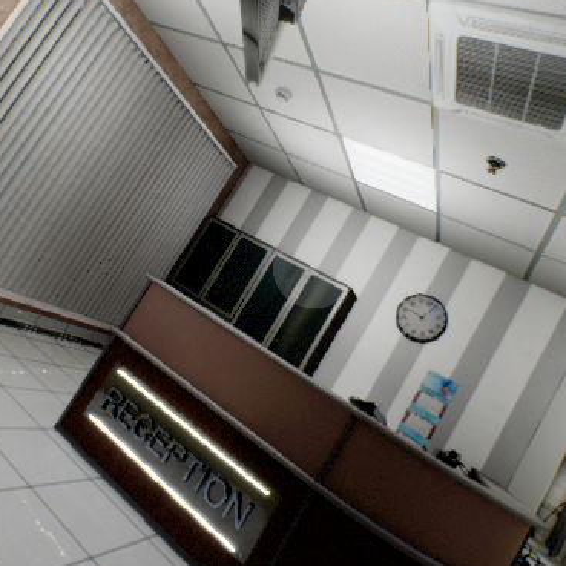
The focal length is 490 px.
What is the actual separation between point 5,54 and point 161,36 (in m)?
1.69

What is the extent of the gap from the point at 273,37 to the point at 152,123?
3.94 m

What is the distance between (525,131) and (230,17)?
235 cm

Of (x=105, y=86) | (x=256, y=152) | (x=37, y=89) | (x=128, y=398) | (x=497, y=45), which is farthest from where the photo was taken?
(x=256, y=152)

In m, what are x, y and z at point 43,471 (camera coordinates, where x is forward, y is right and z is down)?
(2.71, -1.34, 1.04)

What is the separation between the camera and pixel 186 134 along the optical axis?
5751 mm

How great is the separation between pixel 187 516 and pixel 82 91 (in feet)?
11.9

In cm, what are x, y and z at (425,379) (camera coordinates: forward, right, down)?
(595, 160, 108)

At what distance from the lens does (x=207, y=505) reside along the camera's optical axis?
284 cm

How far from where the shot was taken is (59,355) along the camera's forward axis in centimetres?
475

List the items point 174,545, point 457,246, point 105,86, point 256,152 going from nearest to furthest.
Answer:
point 174,545, point 105,86, point 457,246, point 256,152

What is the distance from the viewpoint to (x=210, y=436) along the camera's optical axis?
9.66ft

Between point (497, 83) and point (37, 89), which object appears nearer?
point (497, 83)

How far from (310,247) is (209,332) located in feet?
12.6

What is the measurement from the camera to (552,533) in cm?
1750

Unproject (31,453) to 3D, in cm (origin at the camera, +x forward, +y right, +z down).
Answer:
(280, -146, 97)

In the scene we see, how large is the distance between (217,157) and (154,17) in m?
2.15

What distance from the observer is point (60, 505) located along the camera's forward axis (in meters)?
2.53

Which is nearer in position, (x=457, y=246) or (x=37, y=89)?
(x=37, y=89)

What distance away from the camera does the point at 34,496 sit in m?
2.46

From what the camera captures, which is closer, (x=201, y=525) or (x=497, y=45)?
(x=497, y=45)

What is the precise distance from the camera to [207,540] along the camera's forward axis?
2.80 m

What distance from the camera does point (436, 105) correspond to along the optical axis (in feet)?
11.3
